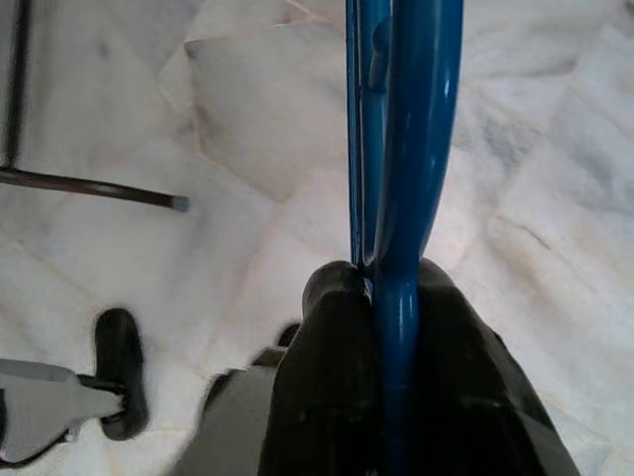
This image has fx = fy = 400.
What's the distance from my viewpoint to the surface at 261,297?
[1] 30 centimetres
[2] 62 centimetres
[2] 62 centimetres
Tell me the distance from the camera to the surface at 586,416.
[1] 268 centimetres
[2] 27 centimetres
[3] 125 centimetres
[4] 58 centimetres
[4] 58 centimetres
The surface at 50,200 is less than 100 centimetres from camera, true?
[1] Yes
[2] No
[1] Yes
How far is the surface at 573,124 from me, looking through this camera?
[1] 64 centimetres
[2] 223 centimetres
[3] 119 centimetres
[1] 64 centimetres
